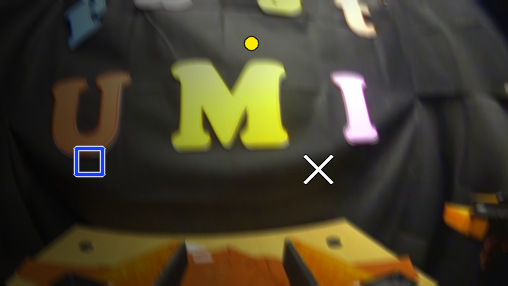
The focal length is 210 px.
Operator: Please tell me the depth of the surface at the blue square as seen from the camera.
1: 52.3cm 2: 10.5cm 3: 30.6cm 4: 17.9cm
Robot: 1
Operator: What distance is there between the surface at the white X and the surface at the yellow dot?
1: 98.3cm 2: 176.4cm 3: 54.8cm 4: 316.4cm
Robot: 3
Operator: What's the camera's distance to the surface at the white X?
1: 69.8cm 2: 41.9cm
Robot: 1
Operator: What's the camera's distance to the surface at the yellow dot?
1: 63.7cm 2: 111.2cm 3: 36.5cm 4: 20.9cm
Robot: 1
